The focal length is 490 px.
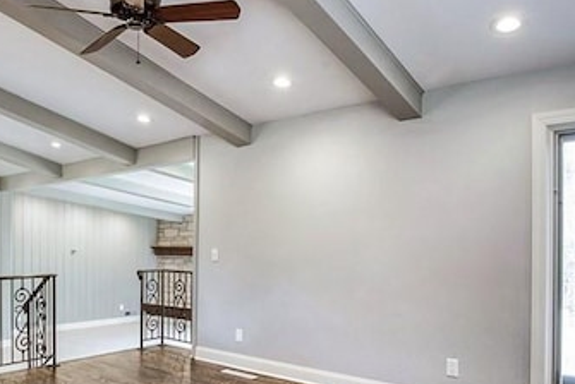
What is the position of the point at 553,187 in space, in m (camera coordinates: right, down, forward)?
(1.92, 0.00, 3.92)

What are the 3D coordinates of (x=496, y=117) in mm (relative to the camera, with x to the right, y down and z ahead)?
(1567, -538, 4099)

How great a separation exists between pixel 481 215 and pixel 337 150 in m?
1.43

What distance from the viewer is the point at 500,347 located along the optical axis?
3.85 meters

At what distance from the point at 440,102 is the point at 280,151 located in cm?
161

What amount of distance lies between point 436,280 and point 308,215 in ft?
4.52

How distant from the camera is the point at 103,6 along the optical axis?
11.7 feet

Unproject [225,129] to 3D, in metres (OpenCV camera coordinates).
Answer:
(-0.67, -0.62, 5.11)

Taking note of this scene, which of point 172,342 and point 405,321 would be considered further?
point 172,342

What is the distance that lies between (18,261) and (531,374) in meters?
8.21

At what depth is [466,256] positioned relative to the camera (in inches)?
160

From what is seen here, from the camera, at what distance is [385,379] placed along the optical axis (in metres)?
4.28

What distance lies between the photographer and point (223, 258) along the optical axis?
5.51 meters

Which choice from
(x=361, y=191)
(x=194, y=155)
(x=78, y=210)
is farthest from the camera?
(x=78, y=210)

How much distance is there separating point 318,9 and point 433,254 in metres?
2.19

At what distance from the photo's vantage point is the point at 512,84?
13.4ft

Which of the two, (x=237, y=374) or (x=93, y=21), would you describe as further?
(x=237, y=374)

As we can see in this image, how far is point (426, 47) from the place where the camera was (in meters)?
3.84

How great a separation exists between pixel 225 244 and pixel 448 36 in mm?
3041

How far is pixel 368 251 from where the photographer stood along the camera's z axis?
178 inches

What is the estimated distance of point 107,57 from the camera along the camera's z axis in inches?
154

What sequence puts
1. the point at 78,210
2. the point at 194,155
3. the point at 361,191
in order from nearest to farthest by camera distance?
the point at 361,191
the point at 194,155
the point at 78,210
